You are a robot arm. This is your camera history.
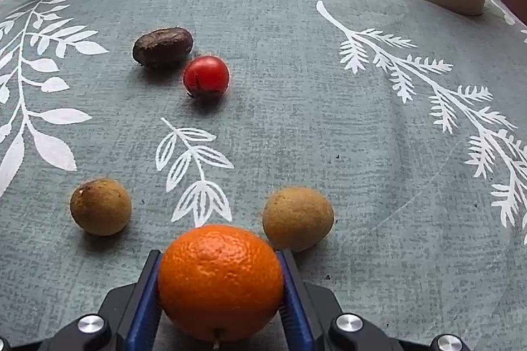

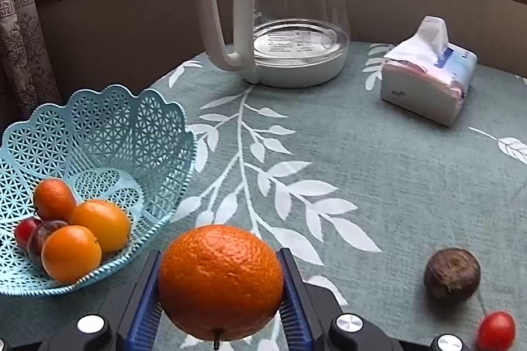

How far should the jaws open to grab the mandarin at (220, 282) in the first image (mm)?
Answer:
About 37 millimetres.
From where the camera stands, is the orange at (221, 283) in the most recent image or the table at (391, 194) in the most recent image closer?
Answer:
The orange.
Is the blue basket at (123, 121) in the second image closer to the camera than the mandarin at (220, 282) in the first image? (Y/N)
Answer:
N.
